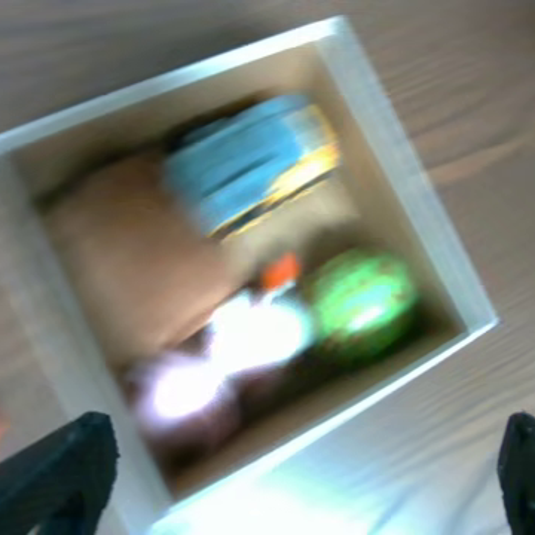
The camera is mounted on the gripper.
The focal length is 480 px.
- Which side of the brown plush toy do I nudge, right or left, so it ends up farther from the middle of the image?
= right
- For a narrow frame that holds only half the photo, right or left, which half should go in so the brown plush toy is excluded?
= right
